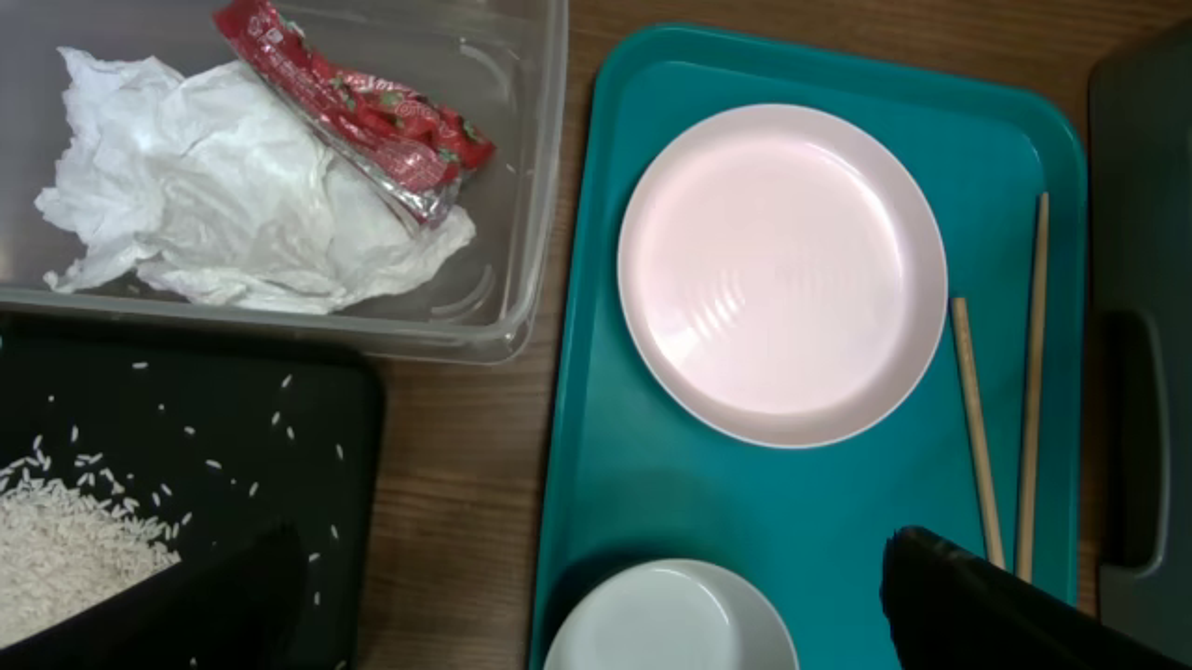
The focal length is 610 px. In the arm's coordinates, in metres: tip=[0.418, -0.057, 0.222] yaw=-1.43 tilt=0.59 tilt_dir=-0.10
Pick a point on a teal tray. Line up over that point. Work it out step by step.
Teal tray: at (663, 490)
Spot straight below the gripper: (526, 447)
Offset right in the image ≈ 0.074 m
Offset up in the image ≈ -0.023 m
Image right, in the arm's axes = (cos(yaw), sin(yaw)) = (cos(-1.43), sin(-1.43)) = (0.140, -0.990)
Image up, in the arm's axes = (-sin(yaw), cos(yaw)) = (0.990, 0.140)
Move = offset right × image right + offset up × image up = 0.074 × (0.140, -0.990) + (-0.023) × (0.990, 0.140) = (-0.012, -0.076) m
New position = tip + move = (0.418, -0.057) + (-0.012, -0.076) = (0.406, -0.133) m
Length of the move = √((-0.012)² + (-0.076)²) = 0.077 m
Lined up before moving (within 0.02 m)? 0.077 ≥ 0.02, so no
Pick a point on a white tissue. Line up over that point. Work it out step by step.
White tissue: at (205, 196)
Spot straight below the gripper: (526, 447)
Offset right in the image ≈ -0.152 m
Offset up in the image ≈ 0.117 m
Image right, in the arm's axes = (cos(yaw), sin(yaw)) = (cos(-1.43), sin(-1.43)) = (0.140, -0.990)
Image up, in the arm's axes = (-sin(yaw), cos(yaw)) = (0.990, 0.140)
Move = offset right × image right + offset up × image up = -0.152 × (0.140, -0.990) + 0.117 × (0.990, 0.140) = (0.095, 0.167) m
New position = tip + move = (0.418, -0.057) + (0.095, 0.167) = (0.513, 0.110) m
Length of the move = √(0.095² + 0.167²) = 0.192 m
Lined up before moving (within 0.02 m)? 0.192 ≥ 0.02, so no
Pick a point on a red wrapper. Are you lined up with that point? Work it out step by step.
Red wrapper: at (406, 138)
Spot straight below the gripper: (526, 447)
Offset right in the image ≈ -0.062 m
Offset up in the image ≈ 0.147 m
Image right, in the arm's axes = (cos(yaw), sin(yaw)) = (cos(-1.43), sin(-1.43)) = (0.140, -0.990)
Image up, in the arm's axes = (-sin(yaw), cos(yaw)) = (0.990, 0.140)
Move = offset right × image right + offset up × image up = -0.062 × (0.140, -0.990) + 0.147 × (0.990, 0.140) = (0.137, 0.082) m
New position = tip + move = (0.418, -0.057) + (0.137, 0.082) = (0.555, 0.025) m
Length of the move = √(0.137² + 0.082²) = 0.160 m
Lined up (within 0.02 m)? 0.160 ≥ 0.02, so no
